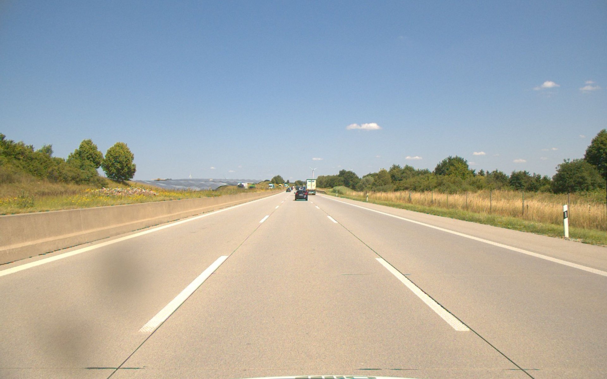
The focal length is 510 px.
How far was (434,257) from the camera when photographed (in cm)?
1172

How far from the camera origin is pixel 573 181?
72833 millimetres

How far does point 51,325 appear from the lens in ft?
18.7

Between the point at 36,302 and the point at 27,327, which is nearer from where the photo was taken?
the point at 27,327

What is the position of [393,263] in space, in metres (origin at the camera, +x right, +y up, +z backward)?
(1.80, -1.55, -10.77)

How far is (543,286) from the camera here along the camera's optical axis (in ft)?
27.3

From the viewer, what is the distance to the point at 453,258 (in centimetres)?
1170

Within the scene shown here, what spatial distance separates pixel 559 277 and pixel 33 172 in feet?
240

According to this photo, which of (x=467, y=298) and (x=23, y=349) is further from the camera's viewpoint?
(x=467, y=298)

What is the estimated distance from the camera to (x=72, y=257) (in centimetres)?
1120

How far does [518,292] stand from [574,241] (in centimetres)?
955

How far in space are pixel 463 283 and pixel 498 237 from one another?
9313 mm

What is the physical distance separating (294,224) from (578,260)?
12.6 m

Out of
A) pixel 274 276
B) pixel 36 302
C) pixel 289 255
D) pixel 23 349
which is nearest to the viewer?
pixel 23 349

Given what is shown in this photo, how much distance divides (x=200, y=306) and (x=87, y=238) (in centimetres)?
891

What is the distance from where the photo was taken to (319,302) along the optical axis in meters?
6.95

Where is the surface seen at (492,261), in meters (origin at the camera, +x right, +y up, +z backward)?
(4.03, -1.57, -11.22)

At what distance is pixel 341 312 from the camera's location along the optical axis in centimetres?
641

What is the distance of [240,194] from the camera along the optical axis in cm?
5711

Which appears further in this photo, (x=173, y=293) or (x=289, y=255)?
(x=289, y=255)

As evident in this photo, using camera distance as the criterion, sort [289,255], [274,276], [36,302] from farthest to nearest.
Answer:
[289,255] → [274,276] → [36,302]

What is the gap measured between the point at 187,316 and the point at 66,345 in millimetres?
1465

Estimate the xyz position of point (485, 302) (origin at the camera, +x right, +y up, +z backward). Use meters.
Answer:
(2.47, -1.54, -7.12)
